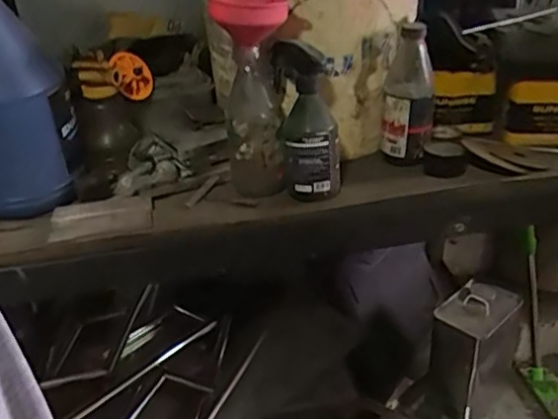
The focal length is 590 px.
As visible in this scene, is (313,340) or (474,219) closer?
(474,219)

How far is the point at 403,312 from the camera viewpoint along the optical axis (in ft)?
4.144

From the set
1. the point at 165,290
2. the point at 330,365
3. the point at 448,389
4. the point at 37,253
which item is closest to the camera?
the point at 37,253

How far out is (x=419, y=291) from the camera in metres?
1.268

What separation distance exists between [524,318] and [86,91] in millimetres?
1609

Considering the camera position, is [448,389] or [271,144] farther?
[448,389]

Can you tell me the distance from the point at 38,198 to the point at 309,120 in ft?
1.094

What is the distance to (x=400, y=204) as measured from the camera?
67.4cm

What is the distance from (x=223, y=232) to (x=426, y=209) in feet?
0.781

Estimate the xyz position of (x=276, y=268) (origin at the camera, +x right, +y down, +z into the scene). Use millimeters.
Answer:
(-4, 75, 753)

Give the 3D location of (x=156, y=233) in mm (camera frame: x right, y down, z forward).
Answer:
(-130, 26, 624)

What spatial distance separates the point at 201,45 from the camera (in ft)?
2.725

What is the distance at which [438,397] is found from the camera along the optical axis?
1.208 metres

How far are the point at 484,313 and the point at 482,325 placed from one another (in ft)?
0.123

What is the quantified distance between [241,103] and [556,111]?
402 millimetres

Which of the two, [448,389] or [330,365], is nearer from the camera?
[330,365]

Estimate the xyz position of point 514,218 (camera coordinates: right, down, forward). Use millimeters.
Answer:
(277, 11, 692)

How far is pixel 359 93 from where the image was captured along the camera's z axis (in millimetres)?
724

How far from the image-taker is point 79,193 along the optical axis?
708mm

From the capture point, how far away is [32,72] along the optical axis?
63.9cm

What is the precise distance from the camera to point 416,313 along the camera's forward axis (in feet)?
4.171

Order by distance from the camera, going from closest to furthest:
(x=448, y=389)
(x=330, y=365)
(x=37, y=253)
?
(x=37, y=253), (x=330, y=365), (x=448, y=389)

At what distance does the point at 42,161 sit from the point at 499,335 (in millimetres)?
892
